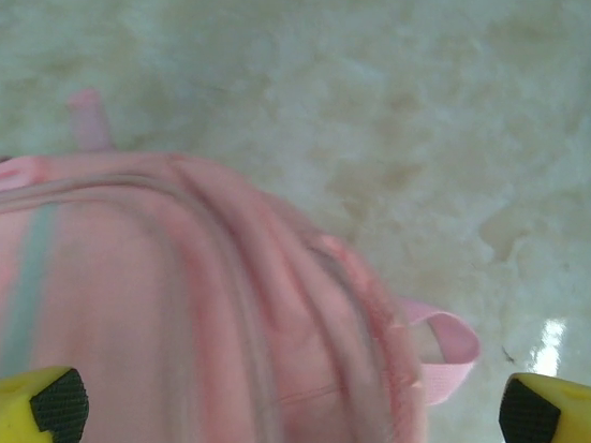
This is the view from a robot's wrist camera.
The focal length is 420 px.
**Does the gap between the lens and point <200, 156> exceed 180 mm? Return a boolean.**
true

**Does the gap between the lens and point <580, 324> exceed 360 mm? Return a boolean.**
false

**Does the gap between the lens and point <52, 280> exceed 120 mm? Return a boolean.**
true

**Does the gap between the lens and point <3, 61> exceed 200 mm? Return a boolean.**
true

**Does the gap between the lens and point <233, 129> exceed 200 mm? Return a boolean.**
true

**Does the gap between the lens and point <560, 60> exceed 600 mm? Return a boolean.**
false

